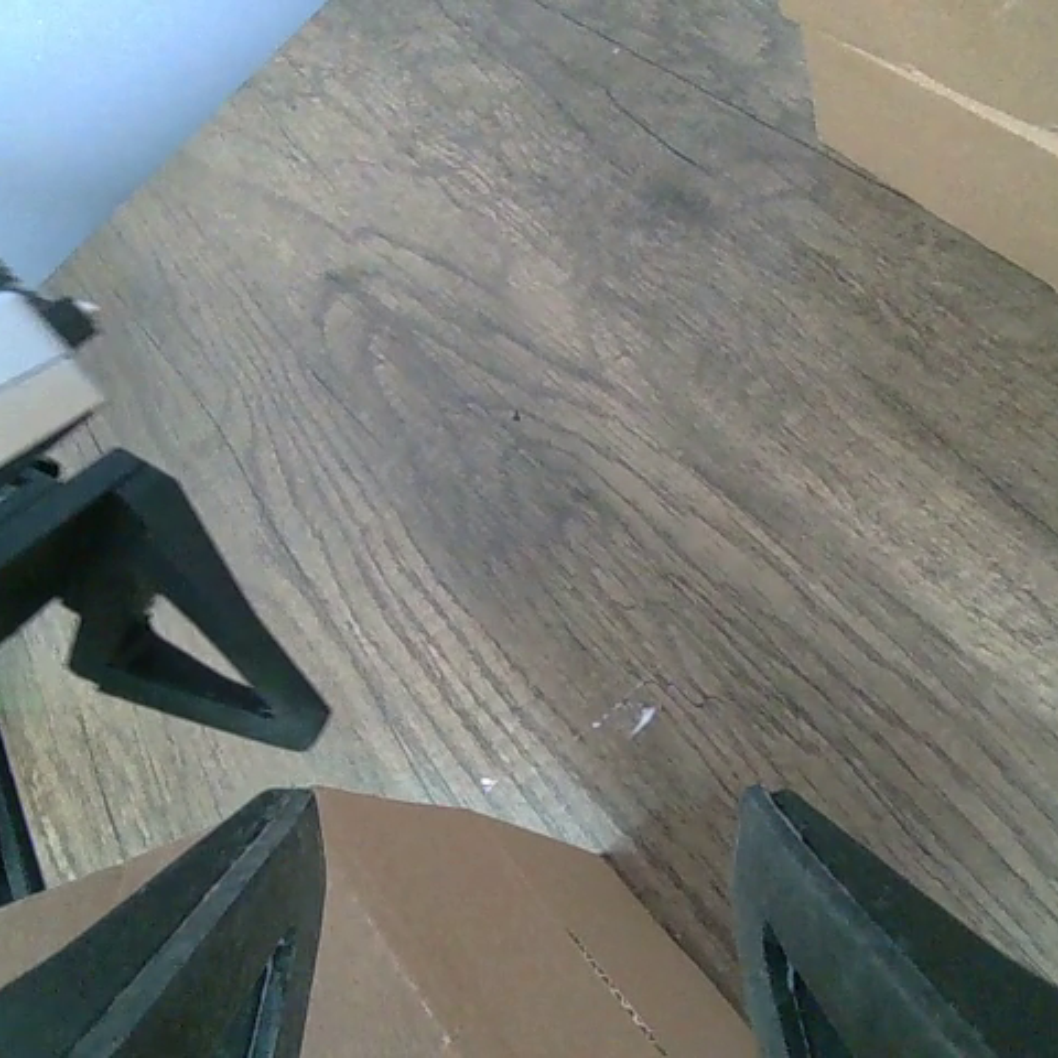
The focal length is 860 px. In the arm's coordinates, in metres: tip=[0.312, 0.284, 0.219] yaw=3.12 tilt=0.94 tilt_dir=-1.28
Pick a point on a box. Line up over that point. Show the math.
Box: pixel (497, 893)
Where the gripper would land: (777, 900)
Error right in the picture ≈ -0.040 m
Error up in the picture ≈ -0.003 m
Picture right, in the arm's axes = (cos(yaw), sin(yaw)) = (cos(3.12), sin(3.12)) = (-1.000, 0.022)
Picture up, in the arm's axes = (-sin(yaw), cos(yaw)) = (-0.022, -1.000)
Move = error right · picture right + error up · picture up = -0.040 · (-1.000, 0.022) + (-0.003) · (-0.022, -1.000) = (0.040, 0.002) m
New position = tip + move = (0.312, 0.284) + (0.040, 0.002) = (0.352, 0.286) m
Length of the move = √(0.040² + 0.002²) = 0.040 m
Lined up before the move (within 0.02 m)? 0.040 ≥ 0.02, so no
